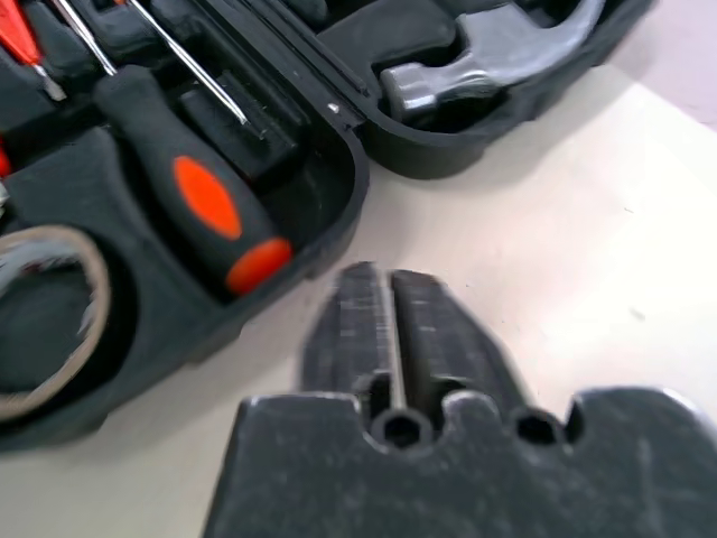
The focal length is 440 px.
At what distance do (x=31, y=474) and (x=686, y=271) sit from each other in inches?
8.74

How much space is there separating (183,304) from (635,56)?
0.221 metres

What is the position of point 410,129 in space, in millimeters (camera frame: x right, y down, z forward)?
(18, -45, 142)

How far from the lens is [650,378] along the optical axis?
0.145m

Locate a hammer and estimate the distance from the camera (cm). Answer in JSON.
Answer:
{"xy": [494, 56], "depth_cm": 16.0}

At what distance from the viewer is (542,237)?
0.163 metres

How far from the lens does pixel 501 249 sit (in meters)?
0.160

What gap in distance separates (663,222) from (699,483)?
0.154 metres

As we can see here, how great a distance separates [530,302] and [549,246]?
2.4 centimetres

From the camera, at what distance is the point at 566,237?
0.164 meters

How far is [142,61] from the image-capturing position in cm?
16.2

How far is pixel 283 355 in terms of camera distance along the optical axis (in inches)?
5.52

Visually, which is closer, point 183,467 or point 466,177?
point 183,467

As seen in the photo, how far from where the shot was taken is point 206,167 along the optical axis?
0.136 metres

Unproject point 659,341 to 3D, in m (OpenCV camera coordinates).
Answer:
(0.104, 0.025, 0.150)

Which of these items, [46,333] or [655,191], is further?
[655,191]

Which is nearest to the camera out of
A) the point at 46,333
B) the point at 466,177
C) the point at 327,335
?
the point at 327,335

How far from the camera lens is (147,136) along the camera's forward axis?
0.139 m
